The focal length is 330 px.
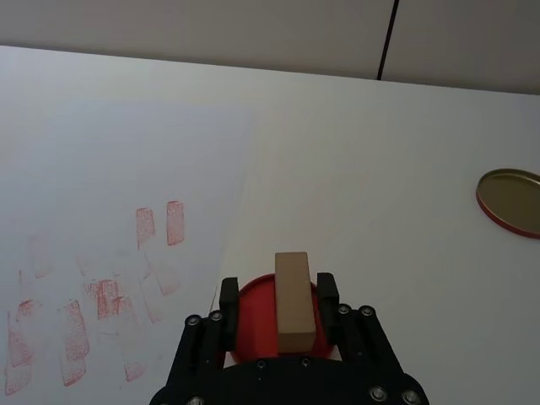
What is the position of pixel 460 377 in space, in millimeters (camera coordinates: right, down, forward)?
(124, 115, 216)

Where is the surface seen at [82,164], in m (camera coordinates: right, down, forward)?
(-0.185, -0.037, 0.322)

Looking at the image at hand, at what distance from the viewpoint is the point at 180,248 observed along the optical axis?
0.278m

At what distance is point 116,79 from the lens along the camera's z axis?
392mm

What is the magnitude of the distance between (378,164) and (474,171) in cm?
9.1

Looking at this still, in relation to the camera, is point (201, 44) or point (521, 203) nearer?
point (521, 203)

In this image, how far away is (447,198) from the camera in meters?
0.301

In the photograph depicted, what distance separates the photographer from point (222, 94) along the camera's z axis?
0.377m

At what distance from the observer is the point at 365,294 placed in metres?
0.257

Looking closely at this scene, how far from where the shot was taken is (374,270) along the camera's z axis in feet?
0.877

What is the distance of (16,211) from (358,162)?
31.7 cm

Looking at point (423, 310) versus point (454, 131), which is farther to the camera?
point (454, 131)

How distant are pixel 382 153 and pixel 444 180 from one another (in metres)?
0.062

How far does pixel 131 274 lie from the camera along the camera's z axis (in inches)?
10.38

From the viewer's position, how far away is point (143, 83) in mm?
387

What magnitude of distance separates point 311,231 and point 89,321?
0.613ft

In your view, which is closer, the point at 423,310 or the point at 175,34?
the point at 423,310
